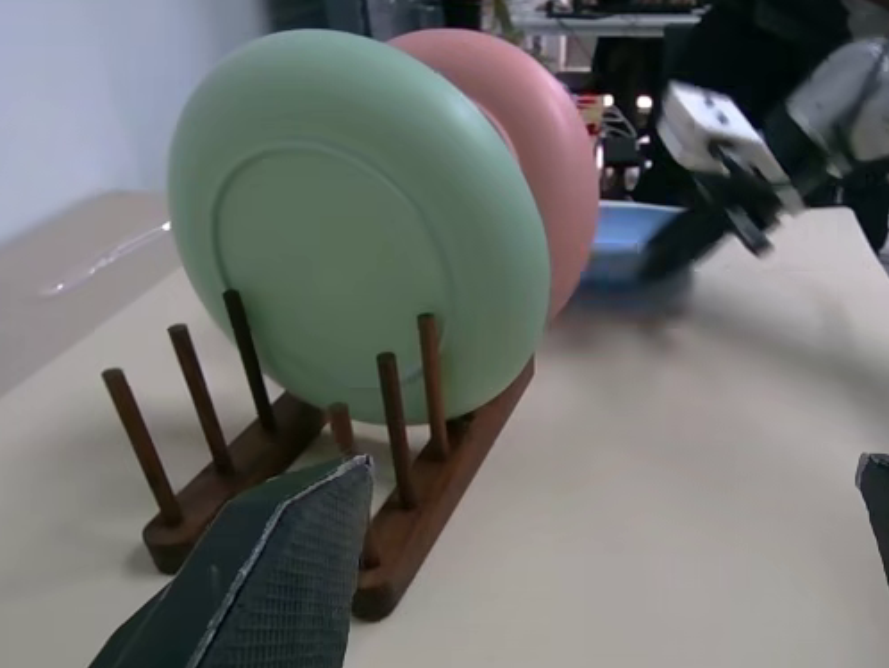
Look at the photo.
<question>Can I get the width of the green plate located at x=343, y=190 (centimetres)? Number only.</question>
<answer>18.0</answer>
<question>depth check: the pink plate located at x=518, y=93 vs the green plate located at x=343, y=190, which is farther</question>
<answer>pink plate</answer>
